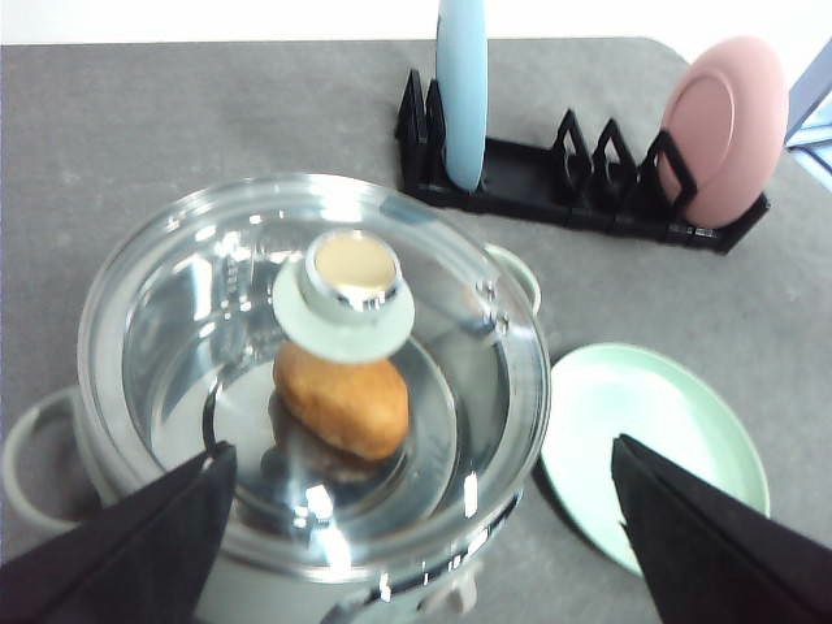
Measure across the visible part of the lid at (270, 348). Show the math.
Real span ≈ 23.8 cm
Endpoints: (109, 261), (520, 482)
Apparent span = √((520 - 109)² + (482 - 261)²) = 467 px
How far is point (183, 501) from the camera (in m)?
0.101
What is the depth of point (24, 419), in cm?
26.4
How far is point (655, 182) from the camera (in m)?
0.712
